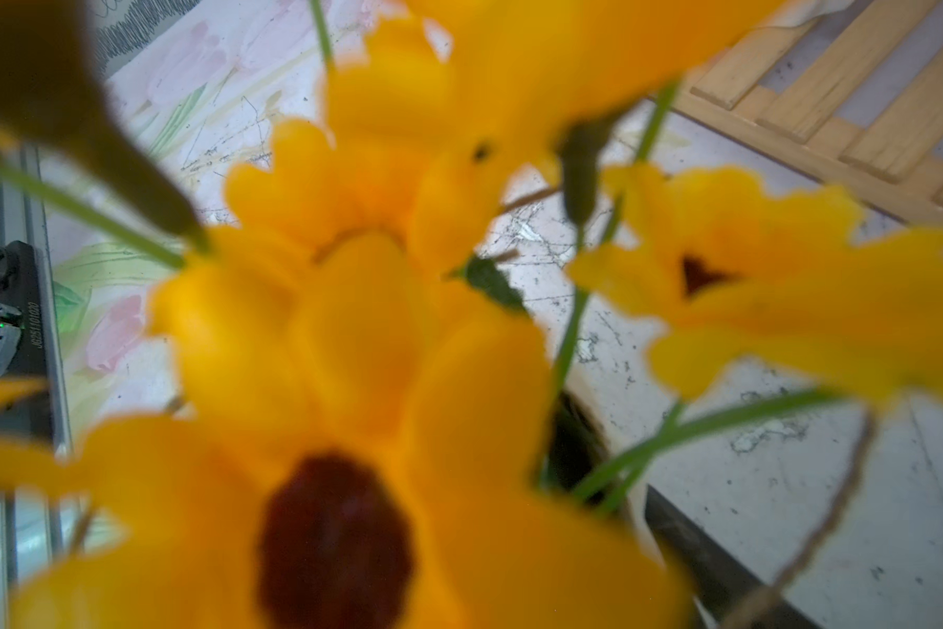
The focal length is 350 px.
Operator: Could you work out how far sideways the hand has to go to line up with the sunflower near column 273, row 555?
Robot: Left: 31 mm
